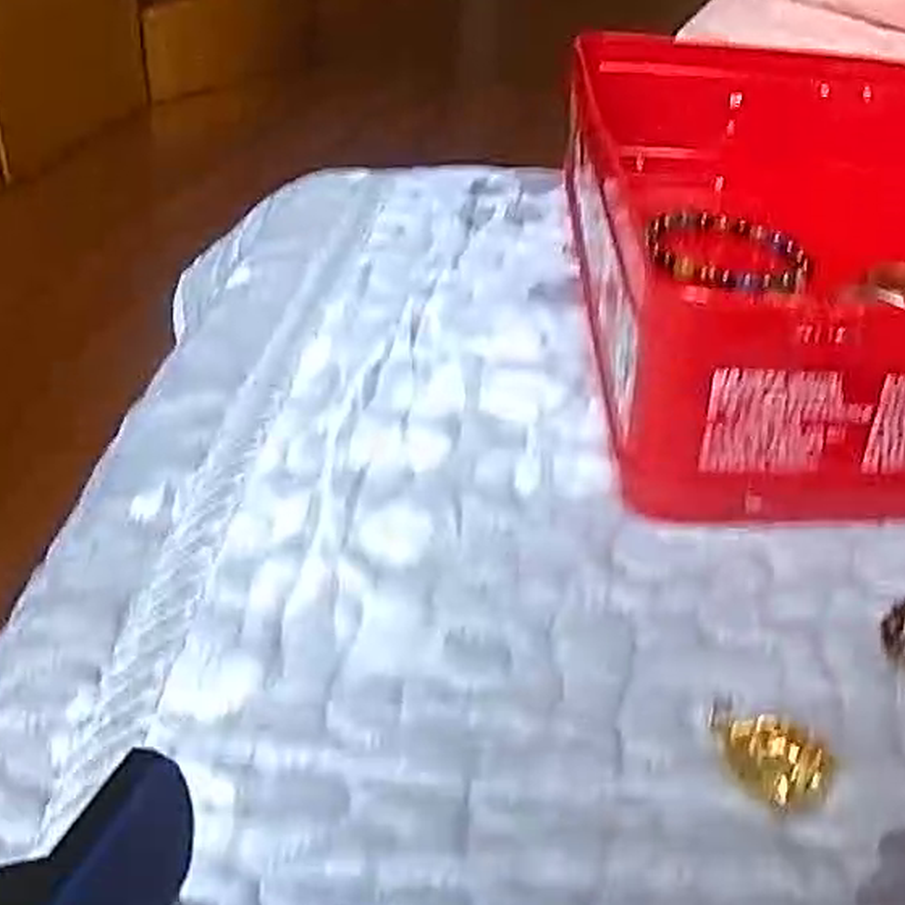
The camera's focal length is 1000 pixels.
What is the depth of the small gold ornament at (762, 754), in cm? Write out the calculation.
True span: about 2.7 cm
Opposite edges: (713, 730), (824, 786)
Span in pixels = sqrt((824 - 713)^2 + (786 - 730)^2) = 124 px
Distance = focal length * true span / span in pixels = 1000 * 2.7 / 124 = 21.8 cm
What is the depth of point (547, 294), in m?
0.346
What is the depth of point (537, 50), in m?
2.131
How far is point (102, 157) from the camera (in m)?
1.536
